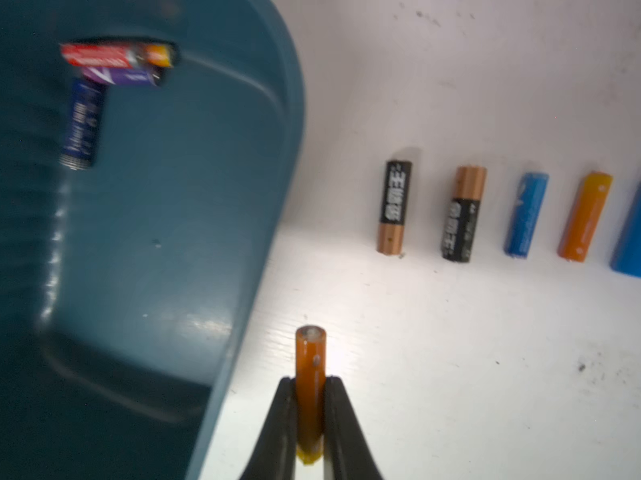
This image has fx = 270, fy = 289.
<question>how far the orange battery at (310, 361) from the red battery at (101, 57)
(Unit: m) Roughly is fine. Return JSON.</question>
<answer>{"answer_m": 0.18}</answer>
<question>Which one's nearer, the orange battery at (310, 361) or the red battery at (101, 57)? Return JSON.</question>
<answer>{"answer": "orange battery"}</answer>
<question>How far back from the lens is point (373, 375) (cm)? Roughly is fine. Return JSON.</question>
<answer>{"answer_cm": 18}</answer>
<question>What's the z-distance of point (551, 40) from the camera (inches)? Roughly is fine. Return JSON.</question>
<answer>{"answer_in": 6}</answer>
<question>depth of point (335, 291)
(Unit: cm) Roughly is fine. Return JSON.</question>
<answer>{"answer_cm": 17}</answer>
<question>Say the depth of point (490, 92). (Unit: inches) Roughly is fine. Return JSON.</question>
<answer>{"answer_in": 6}</answer>
